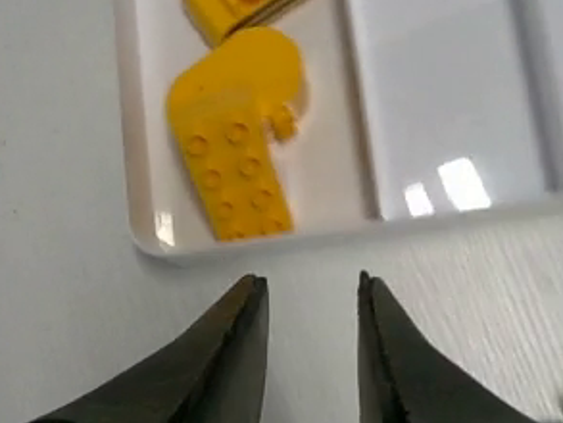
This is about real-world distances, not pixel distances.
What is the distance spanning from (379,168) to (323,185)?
2.6cm

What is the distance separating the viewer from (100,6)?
1.187ft

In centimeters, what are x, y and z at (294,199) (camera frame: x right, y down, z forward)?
(0.6, -0.6, 33.2)

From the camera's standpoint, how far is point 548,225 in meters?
0.318

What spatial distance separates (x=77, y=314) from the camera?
33.6 cm

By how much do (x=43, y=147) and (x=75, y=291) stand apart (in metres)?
0.068

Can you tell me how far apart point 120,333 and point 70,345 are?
0.022 meters

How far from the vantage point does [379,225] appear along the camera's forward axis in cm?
32.6

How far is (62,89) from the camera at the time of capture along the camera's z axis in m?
0.356

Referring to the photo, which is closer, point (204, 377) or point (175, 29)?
point (204, 377)

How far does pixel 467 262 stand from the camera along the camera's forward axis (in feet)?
1.050

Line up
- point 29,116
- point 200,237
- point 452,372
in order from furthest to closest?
1. point 29,116
2. point 200,237
3. point 452,372

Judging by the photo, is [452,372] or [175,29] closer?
[452,372]

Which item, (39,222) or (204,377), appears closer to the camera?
(204,377)

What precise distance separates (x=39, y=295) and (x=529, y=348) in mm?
214

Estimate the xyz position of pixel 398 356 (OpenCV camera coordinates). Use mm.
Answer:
(16, 20, 101)

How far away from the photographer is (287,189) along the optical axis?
1.094 ft

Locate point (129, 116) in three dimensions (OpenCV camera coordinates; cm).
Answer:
(-6.8, -4.3, 34.9)

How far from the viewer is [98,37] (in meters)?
0.359

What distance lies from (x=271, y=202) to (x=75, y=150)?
10.5 centimetres

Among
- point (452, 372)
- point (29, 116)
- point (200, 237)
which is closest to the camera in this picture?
point (452, 372)

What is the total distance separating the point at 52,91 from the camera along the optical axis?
357 millimetres

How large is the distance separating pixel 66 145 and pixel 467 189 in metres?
0.182
